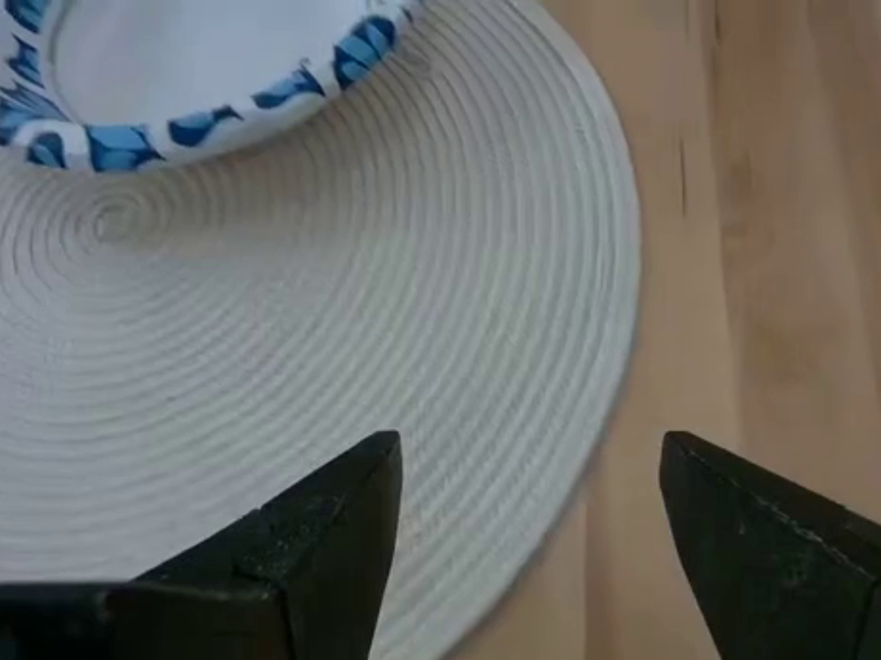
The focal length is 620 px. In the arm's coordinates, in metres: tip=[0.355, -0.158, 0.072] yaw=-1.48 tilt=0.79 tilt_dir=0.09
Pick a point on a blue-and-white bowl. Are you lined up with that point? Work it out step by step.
Blue-and-white bowl: pixel (103, 84)
Spot straight below the gripper: (514, 528)
Gap right in the picture: about -0.164 m
Gap up in the picture: about 0.177 m
Picture right, in the arm's axes = (cos(yaw), sin(yaw)) = (cos(-1.48), sin(-1.48)) = (0.091, -0.996)
Picture up, in the arm's axes = (-sin(yaw), cos(yaw)) = (0.996, 0.091)
Move = gap right * picture right + gap up * picture up = -0.164 * (0.091, -0.996) + 0.177 * (0.996, 0.091) = (0.161, 0.179) m
Goal = tip + move = (0.355, -0.158) + (0.161, 0.179) = (0.516, 0.021) m
Distance to move = sqrt(0.161^2 + 0.179^2) = 0.241 m
Lined up (within 0.02 m)? 0.241 >= 0.02, so no
